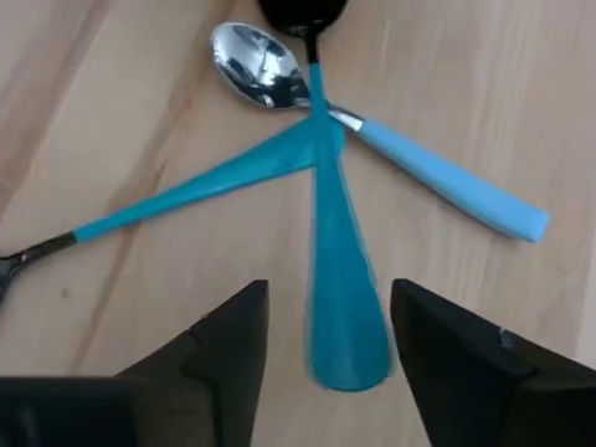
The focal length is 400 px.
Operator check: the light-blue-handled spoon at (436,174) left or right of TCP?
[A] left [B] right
B
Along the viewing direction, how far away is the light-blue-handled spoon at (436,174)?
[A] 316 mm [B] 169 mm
B
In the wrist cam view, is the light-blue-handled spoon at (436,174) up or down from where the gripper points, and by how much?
17 mm up
